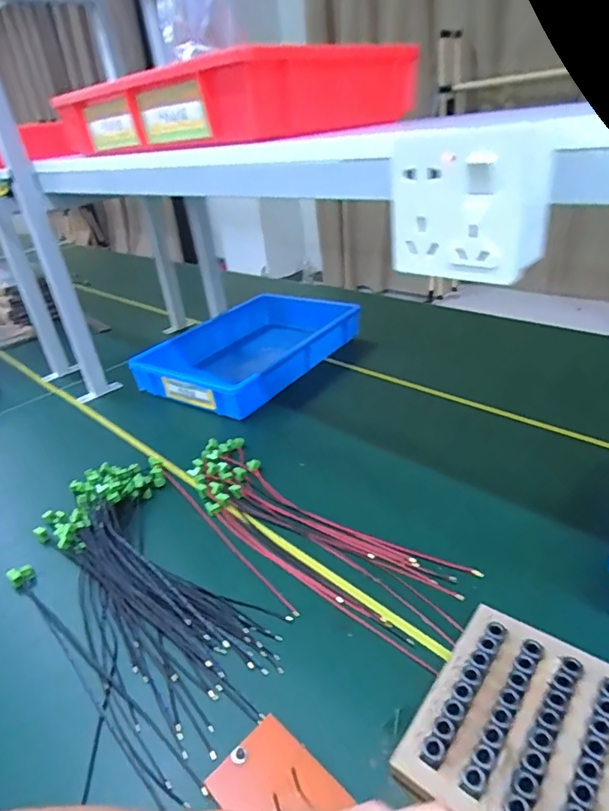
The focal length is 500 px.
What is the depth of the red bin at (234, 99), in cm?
65.0
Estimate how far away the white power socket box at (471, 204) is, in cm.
31.5
